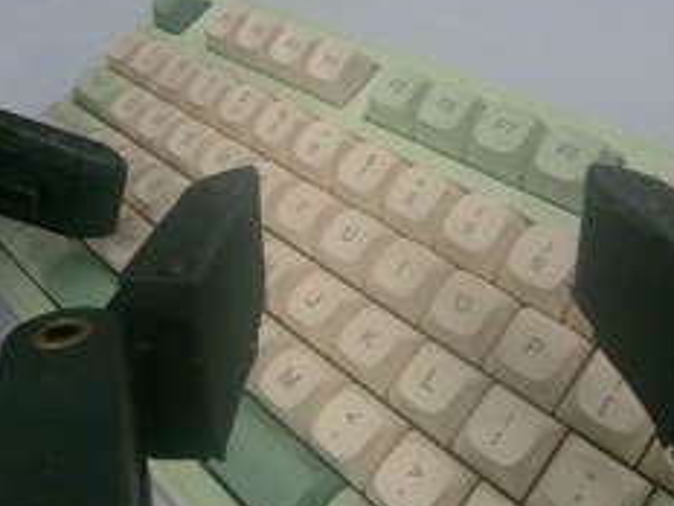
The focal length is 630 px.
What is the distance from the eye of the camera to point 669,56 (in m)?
0.207

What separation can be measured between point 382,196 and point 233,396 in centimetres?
9.3

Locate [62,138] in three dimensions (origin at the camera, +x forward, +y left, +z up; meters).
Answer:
(0.185, 0.079, 0.033)

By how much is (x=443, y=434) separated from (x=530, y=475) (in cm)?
1.9

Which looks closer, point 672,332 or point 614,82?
point 672,332

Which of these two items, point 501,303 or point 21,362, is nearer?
point 21,362

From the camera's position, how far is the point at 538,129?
159 mm

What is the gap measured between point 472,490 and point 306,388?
0.043 meters

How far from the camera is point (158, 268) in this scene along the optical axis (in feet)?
0.251

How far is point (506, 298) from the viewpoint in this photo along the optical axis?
144 mm

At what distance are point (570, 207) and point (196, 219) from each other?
100 mm

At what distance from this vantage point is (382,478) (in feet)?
0.433

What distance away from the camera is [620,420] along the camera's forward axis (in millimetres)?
122

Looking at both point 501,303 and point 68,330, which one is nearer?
point 68,330

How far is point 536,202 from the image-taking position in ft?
0.517

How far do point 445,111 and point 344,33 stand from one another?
117 mm

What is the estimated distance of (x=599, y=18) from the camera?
22.7 cm

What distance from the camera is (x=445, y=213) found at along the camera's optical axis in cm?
16.0

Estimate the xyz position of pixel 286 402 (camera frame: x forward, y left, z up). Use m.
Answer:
(0.149, 0.011, -0.034)

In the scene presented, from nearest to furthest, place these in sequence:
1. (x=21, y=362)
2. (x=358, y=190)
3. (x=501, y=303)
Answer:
(x=21, y=362) < (x=501, y=303) < (x=358, y=190)

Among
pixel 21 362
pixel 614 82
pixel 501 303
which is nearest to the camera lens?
pixel 21 362

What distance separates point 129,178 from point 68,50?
161mm

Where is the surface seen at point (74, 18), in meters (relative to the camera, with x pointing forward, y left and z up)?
(0.349, 0.144, 0.129)
